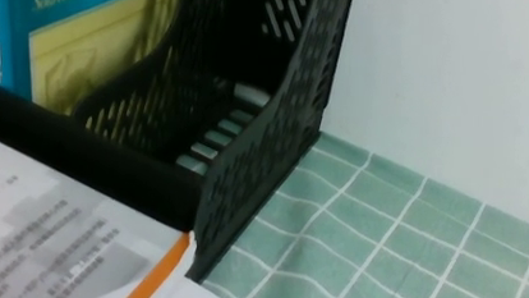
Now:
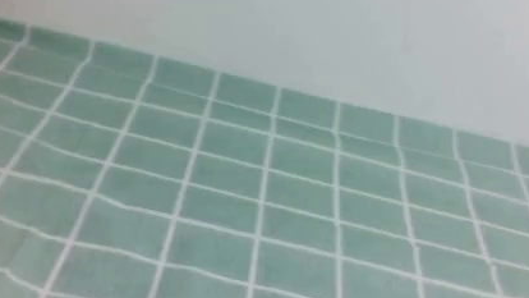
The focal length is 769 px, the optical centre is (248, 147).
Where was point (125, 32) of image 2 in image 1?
[458, 175]
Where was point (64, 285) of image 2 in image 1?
out of view
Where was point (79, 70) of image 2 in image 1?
[409, 205]
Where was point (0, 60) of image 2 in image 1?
[343, 184]
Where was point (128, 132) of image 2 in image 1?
[447, 281]
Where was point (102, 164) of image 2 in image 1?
out of view
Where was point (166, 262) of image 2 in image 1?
out of view
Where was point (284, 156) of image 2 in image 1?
out of view
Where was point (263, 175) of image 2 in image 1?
out of view
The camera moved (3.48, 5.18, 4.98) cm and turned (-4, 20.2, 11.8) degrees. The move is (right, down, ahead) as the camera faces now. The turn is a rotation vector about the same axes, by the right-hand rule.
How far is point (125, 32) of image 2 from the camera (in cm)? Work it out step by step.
Same point in image 1: (458, 175)
Lens distortion: small
With the camera's turn undone = (458, 175) rotated by (4, -20.2, -11.8) degrees = (179, 106)
Disparity in y = 106 − 32 = 74 px
Pixels from centre = 106 − 147 = -41 px
Depth = (focal length × move down − pixels from centre × move ahead) / disparity = (769 × 5.18 − (-41) × 4.98) / 74 = (3983.42 − (-204.18)) / 74 = 4187.6 / 74 = 56.6 cm
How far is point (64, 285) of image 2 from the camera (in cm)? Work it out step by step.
Same point in image 1: out of view, so can't triangulate
Depth by eye ≈ 36.1 cm
